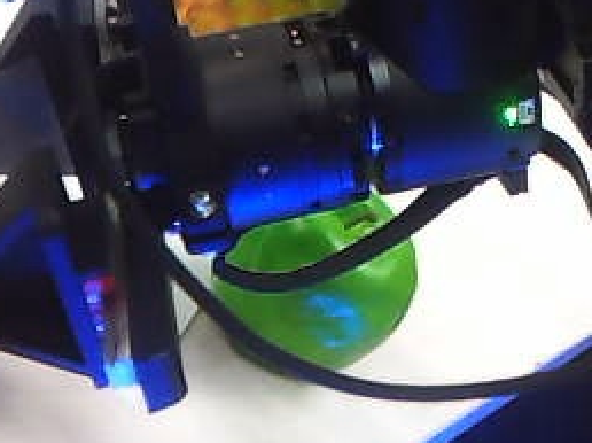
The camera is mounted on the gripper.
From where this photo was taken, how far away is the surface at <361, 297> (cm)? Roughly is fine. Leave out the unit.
38
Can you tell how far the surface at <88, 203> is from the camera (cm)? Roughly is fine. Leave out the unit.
26
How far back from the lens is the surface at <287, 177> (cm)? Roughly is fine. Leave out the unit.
28
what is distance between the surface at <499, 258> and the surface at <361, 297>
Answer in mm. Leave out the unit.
258
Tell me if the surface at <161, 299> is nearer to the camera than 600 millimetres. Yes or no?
yes
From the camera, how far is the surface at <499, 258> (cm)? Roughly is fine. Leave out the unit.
62
